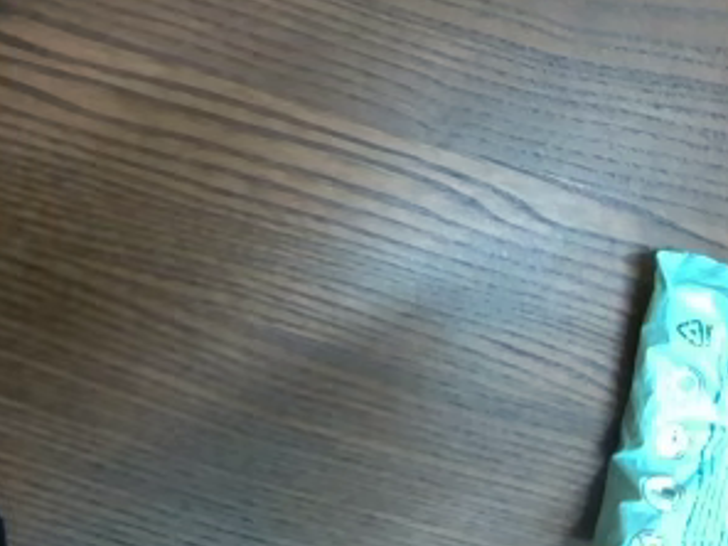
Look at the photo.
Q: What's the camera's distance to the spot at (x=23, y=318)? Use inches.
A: 10.3
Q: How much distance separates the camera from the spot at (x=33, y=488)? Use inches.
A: 10.4
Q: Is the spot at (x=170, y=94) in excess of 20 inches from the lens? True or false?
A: False.
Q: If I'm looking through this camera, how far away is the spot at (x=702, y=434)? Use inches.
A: 9.6
